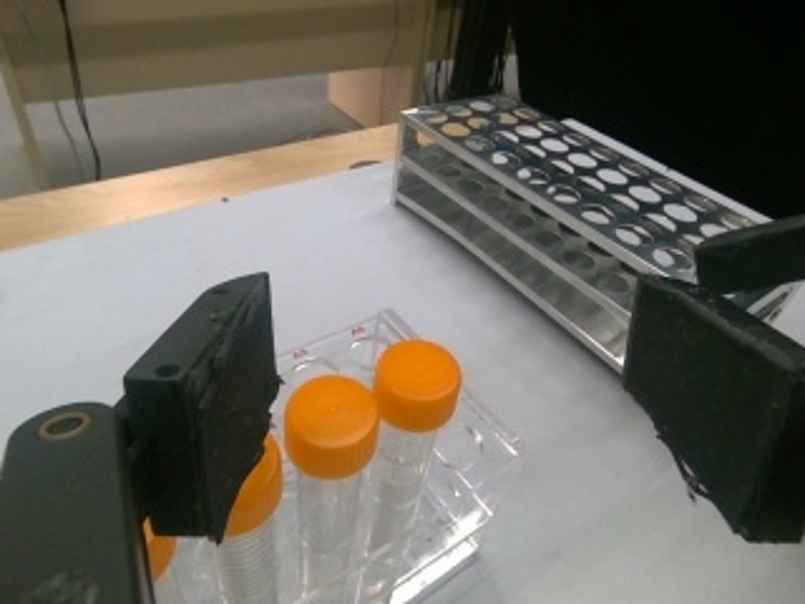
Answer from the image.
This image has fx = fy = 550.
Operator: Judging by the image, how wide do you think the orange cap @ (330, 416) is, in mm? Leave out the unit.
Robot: 19
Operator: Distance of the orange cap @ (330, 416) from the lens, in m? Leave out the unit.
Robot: 0.117
